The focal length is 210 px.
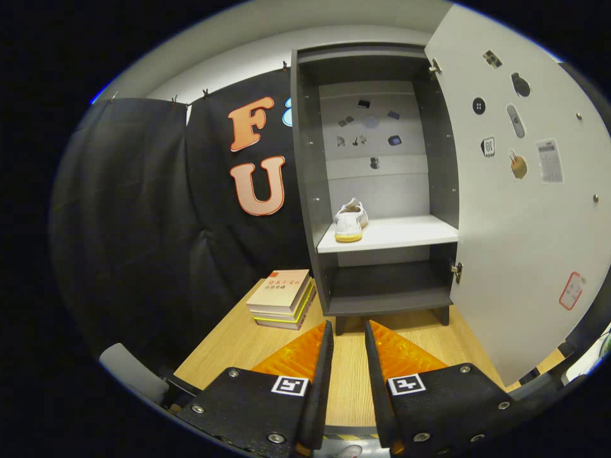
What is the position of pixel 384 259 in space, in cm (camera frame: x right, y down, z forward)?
(26.7, 12.1, 66.6)

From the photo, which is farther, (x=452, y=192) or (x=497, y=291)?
(x=452, y=192)

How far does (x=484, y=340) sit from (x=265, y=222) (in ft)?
3.213

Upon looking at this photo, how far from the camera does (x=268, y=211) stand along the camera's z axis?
985 millimetres

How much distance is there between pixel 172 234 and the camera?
0.931 metres

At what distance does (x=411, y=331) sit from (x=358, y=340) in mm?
148

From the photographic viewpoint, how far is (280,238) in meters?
1.003

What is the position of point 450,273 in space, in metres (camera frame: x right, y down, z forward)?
(0.359, 0.129, 0.419)

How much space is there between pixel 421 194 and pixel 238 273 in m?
0.995

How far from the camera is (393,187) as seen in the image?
625mm

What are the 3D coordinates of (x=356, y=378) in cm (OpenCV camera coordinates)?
(9.1, 37.9, 33.5)

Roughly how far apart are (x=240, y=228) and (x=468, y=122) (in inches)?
41.41

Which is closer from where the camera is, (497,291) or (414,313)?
(497,291)

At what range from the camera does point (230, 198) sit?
1.030m

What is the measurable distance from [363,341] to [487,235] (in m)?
0.421

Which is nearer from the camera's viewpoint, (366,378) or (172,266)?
(366,378)

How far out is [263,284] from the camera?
28.50 inches

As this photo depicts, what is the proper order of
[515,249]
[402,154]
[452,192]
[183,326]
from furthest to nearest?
[183,326] → [402,154] → [452,192] → [515,249]

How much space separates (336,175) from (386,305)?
18.97 inches

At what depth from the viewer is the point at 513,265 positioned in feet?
0.572

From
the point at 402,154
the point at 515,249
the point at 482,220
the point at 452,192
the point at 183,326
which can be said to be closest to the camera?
the point at 515,249

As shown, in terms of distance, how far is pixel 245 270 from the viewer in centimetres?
110.5

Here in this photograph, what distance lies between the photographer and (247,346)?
514mm
